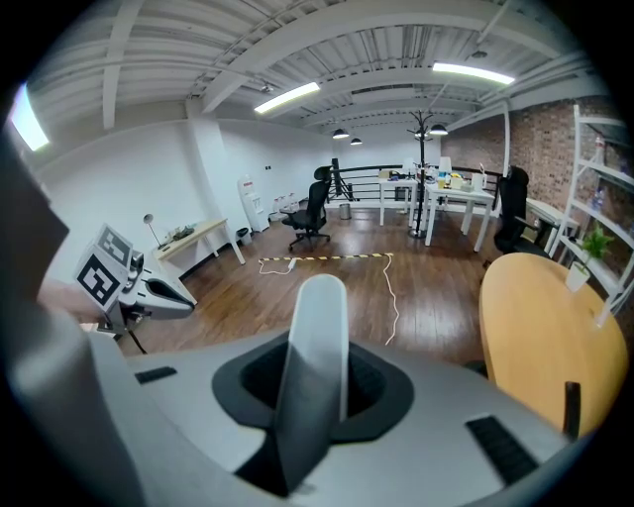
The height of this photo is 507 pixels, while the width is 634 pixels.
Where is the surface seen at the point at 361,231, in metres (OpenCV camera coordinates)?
(0.701, -0.333, 2.329)

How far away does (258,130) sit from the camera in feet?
9.349

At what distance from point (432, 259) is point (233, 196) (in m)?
3.317

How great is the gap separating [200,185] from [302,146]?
356.0 cm

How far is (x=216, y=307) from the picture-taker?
1.435 meters

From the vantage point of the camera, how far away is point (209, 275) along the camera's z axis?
199.8 cm

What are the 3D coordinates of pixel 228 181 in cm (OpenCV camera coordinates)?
(-164.1, -129.6, 236.3)

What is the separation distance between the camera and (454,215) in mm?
2310

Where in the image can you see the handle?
(319, 326)

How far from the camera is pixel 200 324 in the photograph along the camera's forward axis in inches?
49.13

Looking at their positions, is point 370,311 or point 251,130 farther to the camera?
point 251,130

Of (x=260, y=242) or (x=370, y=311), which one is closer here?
(x=370, y=311)

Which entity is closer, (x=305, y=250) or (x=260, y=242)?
(x=305, y=250)

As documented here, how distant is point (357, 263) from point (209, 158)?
2856 mm

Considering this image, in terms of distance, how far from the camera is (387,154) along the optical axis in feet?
15.944

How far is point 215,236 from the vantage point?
2.511 m

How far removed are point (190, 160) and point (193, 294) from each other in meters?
2.213

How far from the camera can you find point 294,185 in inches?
168.84
